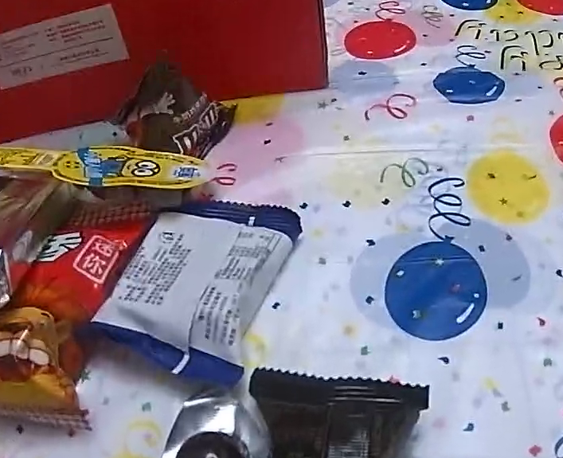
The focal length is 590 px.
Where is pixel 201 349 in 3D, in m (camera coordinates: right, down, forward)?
(-0.028, 0.041, 0.200)

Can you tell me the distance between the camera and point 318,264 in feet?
0.766

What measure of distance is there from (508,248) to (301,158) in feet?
0.336

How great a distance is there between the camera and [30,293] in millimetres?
204

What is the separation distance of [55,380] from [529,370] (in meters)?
0.162

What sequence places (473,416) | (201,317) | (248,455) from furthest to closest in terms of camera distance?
(201,317) → (473,416) → (248,455)

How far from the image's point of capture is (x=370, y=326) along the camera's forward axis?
0.210m

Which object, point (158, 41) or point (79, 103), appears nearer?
point (158, 41)

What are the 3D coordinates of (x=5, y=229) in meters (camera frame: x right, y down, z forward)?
(-0.105, -0.004, 0.210)

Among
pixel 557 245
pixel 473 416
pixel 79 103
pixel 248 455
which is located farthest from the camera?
pixel 79 103

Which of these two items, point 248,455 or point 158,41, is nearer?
point 248,455

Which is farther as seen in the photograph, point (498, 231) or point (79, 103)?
point (79, 103)

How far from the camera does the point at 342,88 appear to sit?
315 mm

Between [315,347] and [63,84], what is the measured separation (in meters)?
0.209

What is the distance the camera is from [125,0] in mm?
272

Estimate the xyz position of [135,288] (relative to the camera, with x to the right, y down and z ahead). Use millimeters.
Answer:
(-54, 21, 216)

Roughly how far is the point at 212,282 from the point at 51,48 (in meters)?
0.172

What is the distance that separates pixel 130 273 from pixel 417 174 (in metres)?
0.131

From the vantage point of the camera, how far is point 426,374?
0.194 meters

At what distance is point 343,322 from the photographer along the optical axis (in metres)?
0.213

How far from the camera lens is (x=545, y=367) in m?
0.188

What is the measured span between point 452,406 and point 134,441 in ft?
0.358

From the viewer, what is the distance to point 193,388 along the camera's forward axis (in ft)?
0.661
